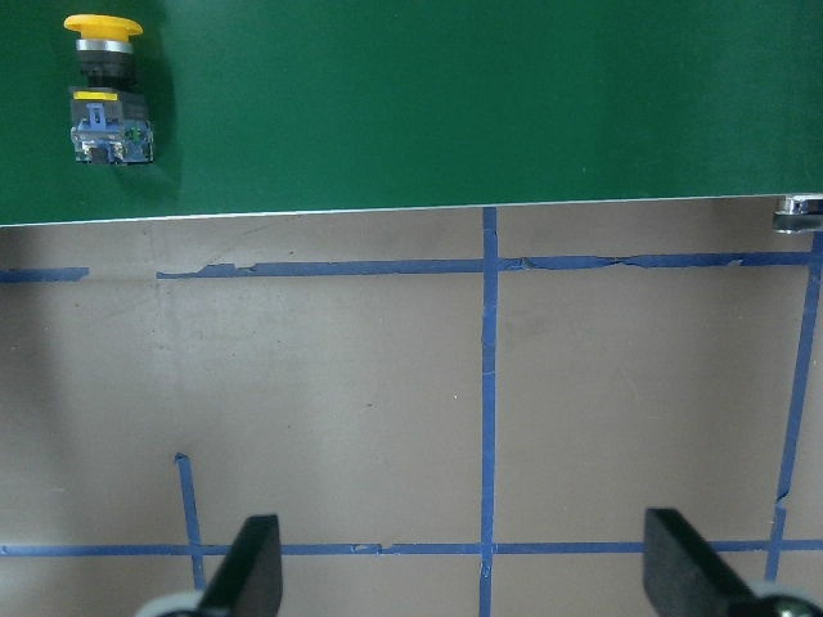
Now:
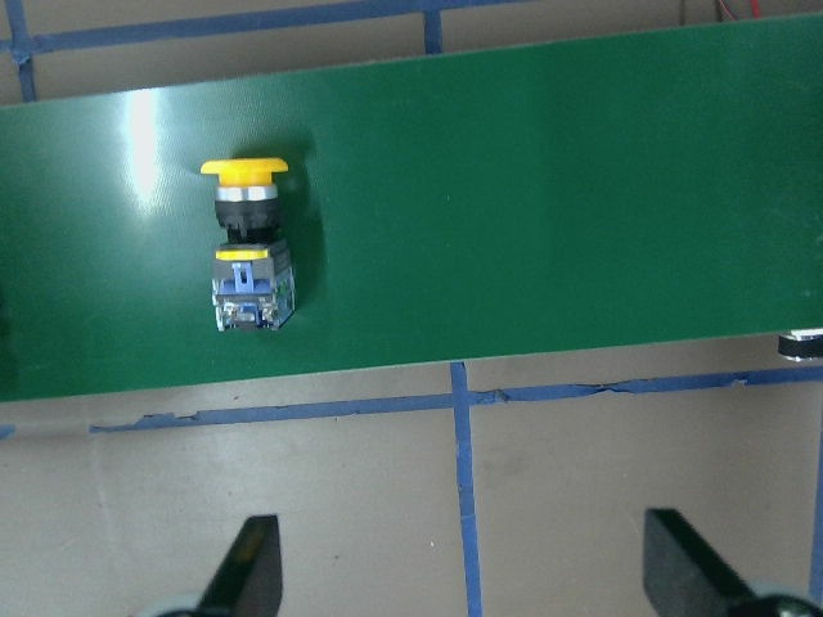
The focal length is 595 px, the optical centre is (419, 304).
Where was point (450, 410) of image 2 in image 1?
[481, 274]
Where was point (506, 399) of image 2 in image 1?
[530, 266]
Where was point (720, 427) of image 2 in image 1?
[716, 302]
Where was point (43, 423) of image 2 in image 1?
[113, 267]
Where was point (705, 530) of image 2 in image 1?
[696, 396]
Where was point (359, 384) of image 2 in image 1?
[402, 246]
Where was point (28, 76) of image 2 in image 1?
out of view
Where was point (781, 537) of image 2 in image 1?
[761, 407]
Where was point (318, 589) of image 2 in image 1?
[351, 434]
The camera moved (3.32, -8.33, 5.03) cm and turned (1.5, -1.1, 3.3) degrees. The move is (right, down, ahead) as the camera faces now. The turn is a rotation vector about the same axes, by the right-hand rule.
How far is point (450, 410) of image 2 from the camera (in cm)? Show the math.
Match in image 1: (481, 274)
Lens distortion: small
Corrected for the turn = (481, 274) rotated by (-1.5, 1.1, -3.3) degrees = (491, 286)
Parallax in y = 286 − 410 = -124 px
Pixels from centre = 286 − 304 = -18 px
Depth = (focal length × move down − pixels from centre × move ahead) / parallax = (595 × (-8.33) − (-18) × 5.03) / (-124) = (-4956.35 − (-90.54)) / (-124) = -4865.81 / (-124) = 39.2 cm
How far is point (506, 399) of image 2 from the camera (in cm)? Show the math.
Match in image 1: (530, 266)
Lens distortion: small
Corrected for the turn = (530, 266) rotated by (-1.5, 1.1, -3.3) degrees = (540, 275)
Parallax in y = 275 − 399 = -124 px
Pixels from centre = 275 − 304 = -29 px
Depth = (focal length × move down − pixels from centre × move ahead) / parallax = (595 × (-8.33) − (-29) × 5.03) / (-124) = (-4956.35 − (-145.87)) / (-124) = -4810.48 / (-124) = 38.8 cm
